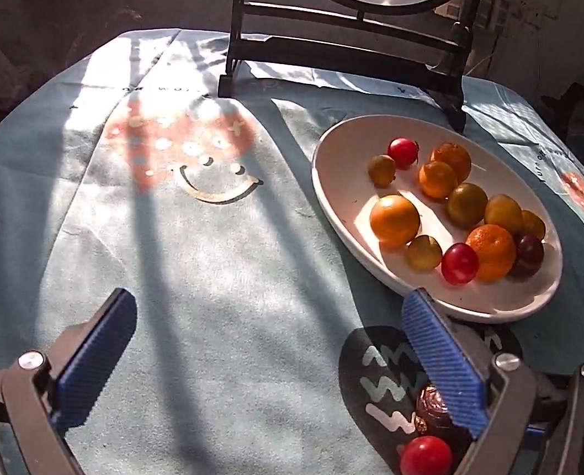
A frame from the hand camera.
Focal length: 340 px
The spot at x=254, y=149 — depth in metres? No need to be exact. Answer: 0.32 m from the camera.
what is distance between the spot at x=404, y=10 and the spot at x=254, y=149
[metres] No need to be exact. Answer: Roughly 0.30 m.
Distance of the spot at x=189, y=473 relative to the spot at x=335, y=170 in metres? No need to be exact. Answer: Approximately 0.26 m.
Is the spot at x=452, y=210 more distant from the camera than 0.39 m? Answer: nope
